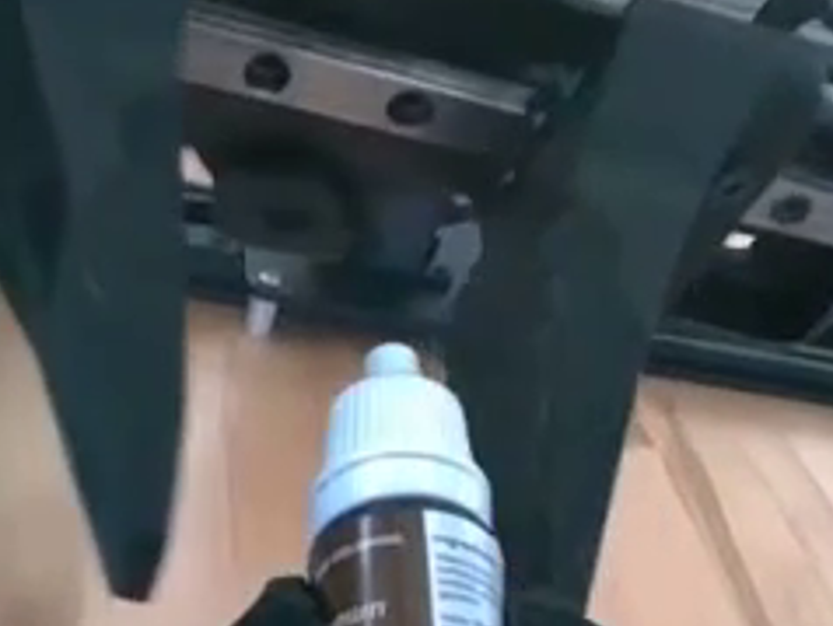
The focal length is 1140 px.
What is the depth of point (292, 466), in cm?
42.4
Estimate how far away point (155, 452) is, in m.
0.124
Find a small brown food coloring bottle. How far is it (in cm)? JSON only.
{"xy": [400, 592], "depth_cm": 9.9}
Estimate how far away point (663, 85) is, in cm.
14.3
